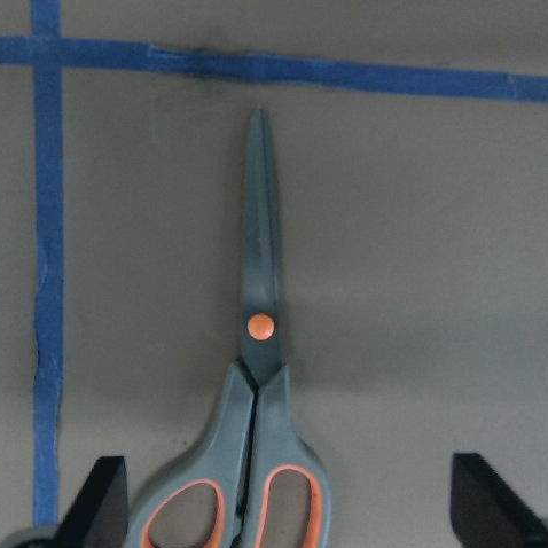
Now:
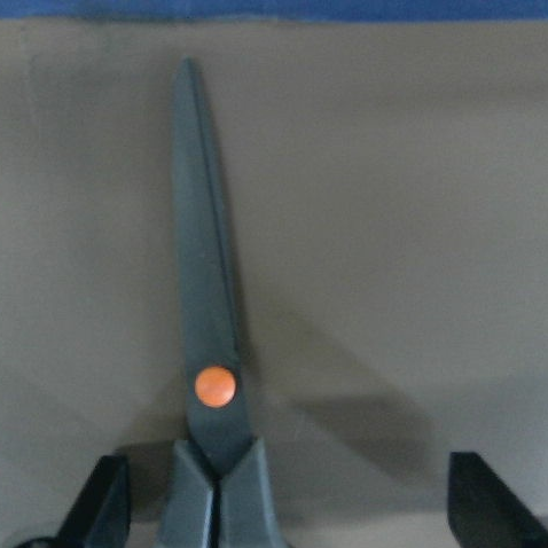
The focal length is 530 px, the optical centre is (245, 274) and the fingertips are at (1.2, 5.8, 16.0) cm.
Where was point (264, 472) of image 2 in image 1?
[288, 386]
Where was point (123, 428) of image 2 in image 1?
[195, 349]
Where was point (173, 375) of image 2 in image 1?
[232, 316]
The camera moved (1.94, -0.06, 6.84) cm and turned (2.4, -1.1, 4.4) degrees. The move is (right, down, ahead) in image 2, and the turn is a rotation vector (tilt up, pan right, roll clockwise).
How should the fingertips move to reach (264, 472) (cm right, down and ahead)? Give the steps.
Same point in image 1: (288, 386)
Lens distortion: small
Corrected for the turn = (288, 386) rotated by (-2.4, 1.1, -4.4) degrees = (308, 406)
Parallax in y = 406 − 472 = -66 px
Pixels from centre = 406 − 274 = 132 px
Depth = (focal length × move down − pixels from centre × move ahead) / parallax = (530 × (-0.06) − 132 × 6.84) / (-66) = (-31.8 − 902.88) / (-66) = -934.68 / (-66) = 14.2 cm
Right of the camera = (x − centre x) × depth / focal length = (264 − 245) × 14.2 / 530 = 0.5 cm
Down from the camera = (y − centre y) × depth / focal length = (472 − 274) × 14.2 / 530 = 5.3 cm
Offset = (right, down, depth) − fingertips = (0.5, 5.3, 14.2) − (1.2, 5.8, 16.0) = (-0.7, -0.5, -1.8) cm
Between the fingers? yes
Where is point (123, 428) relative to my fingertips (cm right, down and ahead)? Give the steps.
Same point in image 1: (195, 349)
Lens distortion: small
Corrected for the turn = (195, 349) rotated by (-2.4, 1.1, -4.4) degrees = (212, 375)
Parallax in x = 212 − 123 = 89 px
Pixels from centre = 212 − 245 = -33 px
Depth = (focal length × move right − pixels from centre × move ahead) / parallax = (530 × 1.94 − (-33) × 6.84) / 89 = (1028.2 − (-225.72)) / 89 = 1253.92 / 89 = 14.1 cm
Right of the camera = (x − centre x) × depth / focal length = (123 − 245) × 14.1 / 530 = -3.2 cm
Down from the camera = (y − centre y) × depth / focal length = (428 − 274) × 14.1 / 530 = 4.1 cm
Offset = (right, down, depth) − fingertips = (-3.2, 4.1, 14.1) − (1.2, 5.8, 16.0) = (-4.4, -1.7, -1.9) cm
Between the fingers? no
